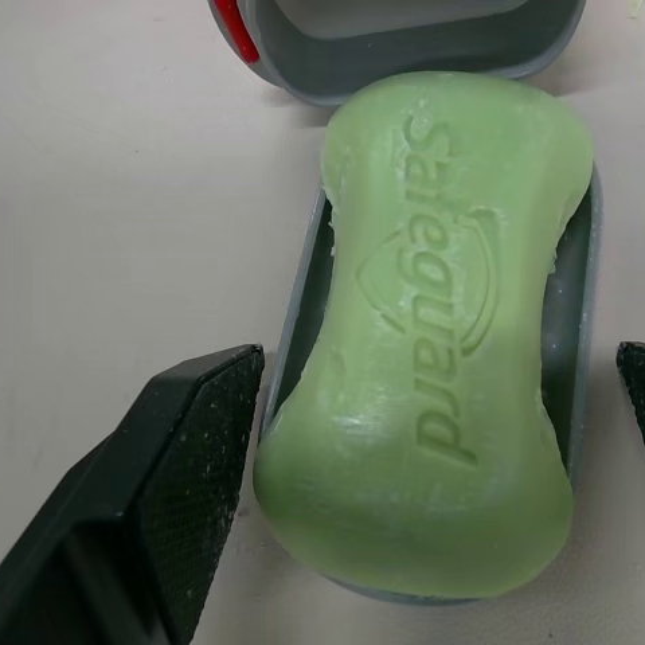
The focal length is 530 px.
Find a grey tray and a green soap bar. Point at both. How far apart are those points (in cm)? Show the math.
Grey tray: at (567, 315), depth ≈ 9.9 cm
Green soap bar: at (411, 476), depth ≈ 7.2 cm
Gap in the image plane ≈ 3.8 cm
Depth gap = 9.9 − 7.2 = 2.7 cm
Distance = √(gap in the image plane² + depth gap²) = √(3.8² + 2.7²) = 4.7 cm
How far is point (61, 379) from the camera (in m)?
0.11
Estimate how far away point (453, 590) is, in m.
0.07
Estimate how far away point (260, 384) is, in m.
0.10
